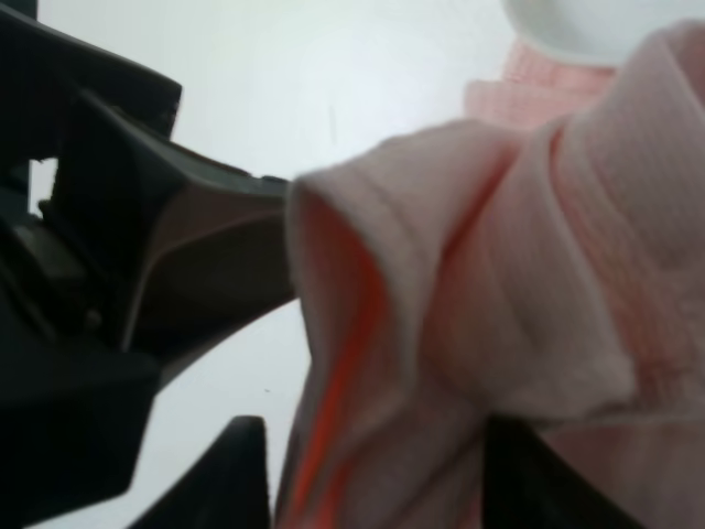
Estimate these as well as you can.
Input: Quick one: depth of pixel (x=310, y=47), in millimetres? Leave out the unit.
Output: 254
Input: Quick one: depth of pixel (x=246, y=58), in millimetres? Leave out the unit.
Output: 281
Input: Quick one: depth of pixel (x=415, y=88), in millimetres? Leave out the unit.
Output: 219
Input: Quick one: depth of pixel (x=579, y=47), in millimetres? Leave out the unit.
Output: 179
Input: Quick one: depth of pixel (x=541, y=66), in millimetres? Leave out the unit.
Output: 187
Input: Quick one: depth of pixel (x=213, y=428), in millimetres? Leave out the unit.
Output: 314
